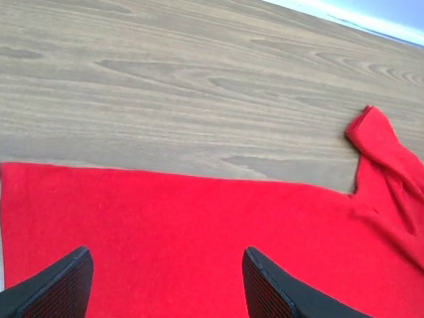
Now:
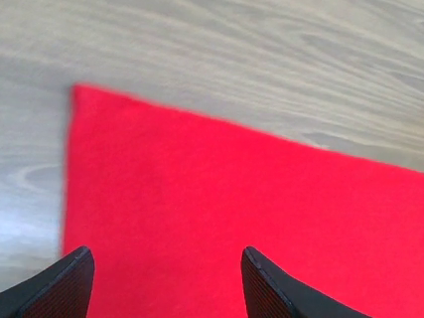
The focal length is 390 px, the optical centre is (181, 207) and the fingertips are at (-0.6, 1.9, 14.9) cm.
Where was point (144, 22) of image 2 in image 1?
[70, 89]
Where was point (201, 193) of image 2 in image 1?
[128, 235]
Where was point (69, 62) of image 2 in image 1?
[9, 130]
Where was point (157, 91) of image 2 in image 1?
[86, 143]
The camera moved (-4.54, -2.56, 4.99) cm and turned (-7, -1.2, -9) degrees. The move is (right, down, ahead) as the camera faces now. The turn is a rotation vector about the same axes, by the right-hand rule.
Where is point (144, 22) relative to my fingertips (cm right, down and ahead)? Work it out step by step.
Match in image 1: (70, 89)
Lens distortion: small
Corrected for the turn = (70, 89) rotated by (7, 1.2, 9) degrees = (98, 19)
Disparity in x = 98 - 144 = -46 px
Pixels from centre = 98 - 181 = -83 px
Depth = (focal length · move right - pixels from centre · move ahead) / disparity = (390 · (-4.54) - (-83) · 4.99) / (-46) = (-1770.6 - (-414.17)) / (-46) = -1356.43 / (-46) = 29.5 cm
Right of the camera ≈ -2.8 cm
Down from the camera ≈ -14.2 cm
From the fingertips = (right, down, depth) - fingertips = (-2.8, -14.2, 29.5) - (-0.6, 1.9, 14.9) = (-2.2, -16.1, 14.6) cm
Is that point where the fingertips would close? no
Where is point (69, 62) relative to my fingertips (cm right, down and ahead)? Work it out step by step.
Match in image 1: (9, 130)
Lens distortion: small
Corrected for the turn = (9, 130) rotated by (7, 1.2, 9) degrees = (31, 54)
Disparity in x = 31 - 69 = -38 px
Pixels from centre = 31 - 181 = -150 px
Depth = (focal length · move right - pixels from centre · move ahead) / disparity = (390 · (-4.54) - (-150) · 4.99) / (-38) = (-1770.6 - (-748.5)) / (-38) = -1022.1 / (-38) = 26.9 cm
Right of the camera ≈ -7.8 cm
Down from the camera ≈ -10.1 cm
From the fingertips = (right, down, depth) - fingertips = (-7.8, -10.1, 26.9) - (-0.6, 1.9, 14.9) = (-7.2, -12.0, 12.0) cm
Is that point where the fingertips would close? no
